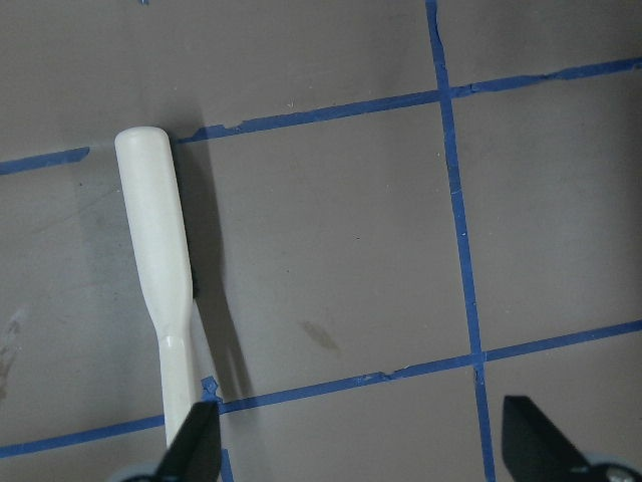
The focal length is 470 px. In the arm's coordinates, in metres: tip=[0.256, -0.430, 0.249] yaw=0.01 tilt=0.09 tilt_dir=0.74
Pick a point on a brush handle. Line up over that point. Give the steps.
Brush handle: pixel (143, 153)
Going straight down, the gripper lands at: (318, 291)
Gap right in the picture ≈ -0.127 m
Gap up in the picture ≈ 0.116 m
Picture right, in the arm's axes = (cos(yaw), sin(yaw)) = (cos(0.01), sin(0.01)) = (1.000, 0.010)
Picture up, in the arm's axes = (-sin(yaw), cos(yaw)) = (-0.010, 1.000)
Move = gap right × picture right + gap up × picture up = -0.127 × (1.000, 0.010) + 0.116 × (-0.010, 1.000) = (-0.128, 0.115) m
New position = tip + move = (0.256, -0.430) + (-0.128, 0.115) = (0.128, -0.315) m
Distance to move = √((-0.128)² + 0.115²) = 0.172 m
Already lined up (within 0.02 m)? 0.172 ≥ 0.02, so no
